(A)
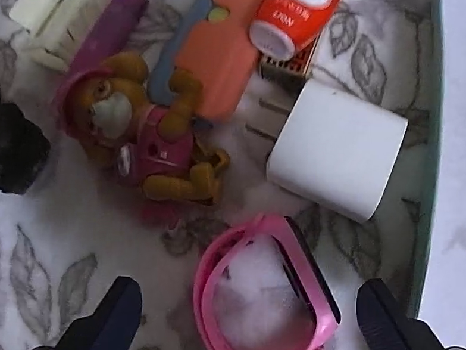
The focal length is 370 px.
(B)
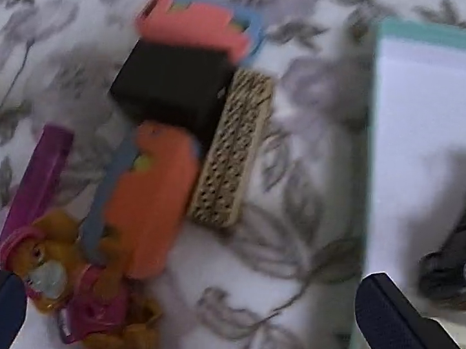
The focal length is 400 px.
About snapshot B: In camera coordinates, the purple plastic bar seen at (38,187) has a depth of 20 cm.
